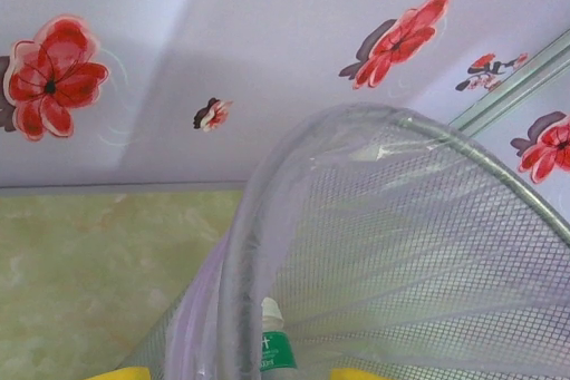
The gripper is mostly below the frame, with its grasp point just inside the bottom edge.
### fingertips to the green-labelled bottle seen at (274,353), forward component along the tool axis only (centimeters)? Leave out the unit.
15.5

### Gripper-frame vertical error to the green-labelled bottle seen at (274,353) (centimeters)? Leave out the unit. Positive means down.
15.6

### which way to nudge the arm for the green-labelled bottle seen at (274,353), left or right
right

